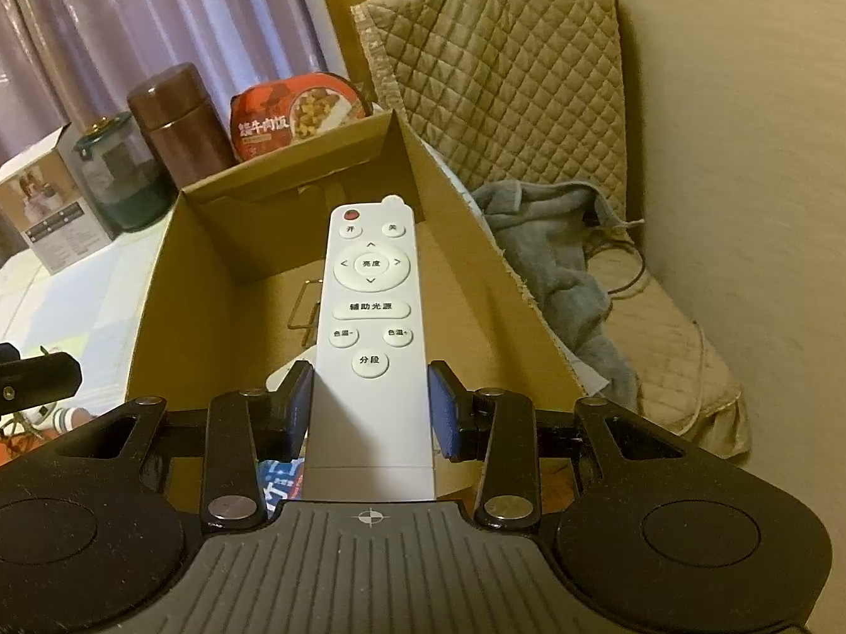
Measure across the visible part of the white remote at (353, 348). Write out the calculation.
Physical size ≈ 3.3 cm
Edges: (315, 348), (424, 348)
Size in the image = 424 - 315 = 109 px
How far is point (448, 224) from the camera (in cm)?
35.9
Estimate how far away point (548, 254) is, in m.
0.739
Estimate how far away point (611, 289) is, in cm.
74.9
